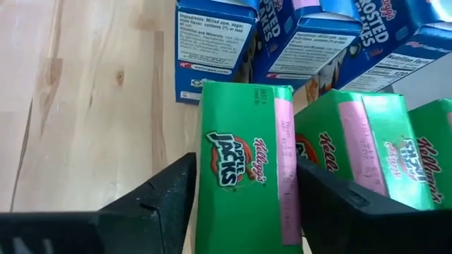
* **remaining end effector advance to the green cereal box at [431, 116]:** 21 millimetres
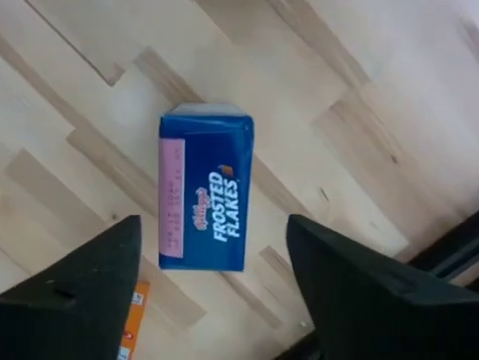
* **remaining end effector advance to the blue cereal box at [205, 129]:** 34 millimetres
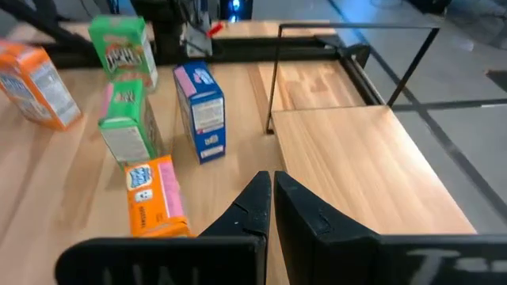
* **remaining end effector advance to the green box at [127, 123]:** 157 millimetres
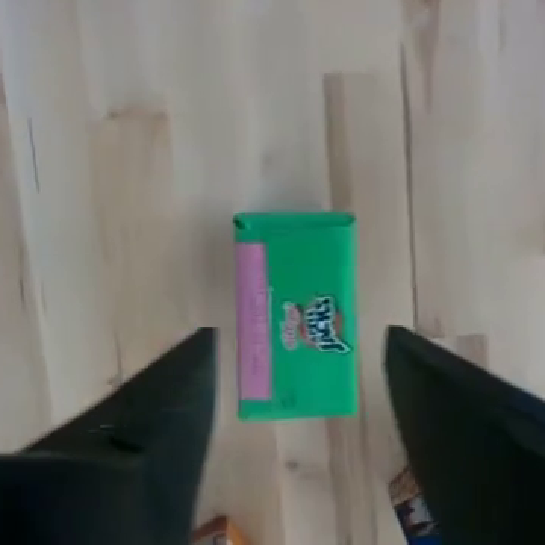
* **remaining end effector advance to the green cereal box at [294, 247]:** 60 millimetres
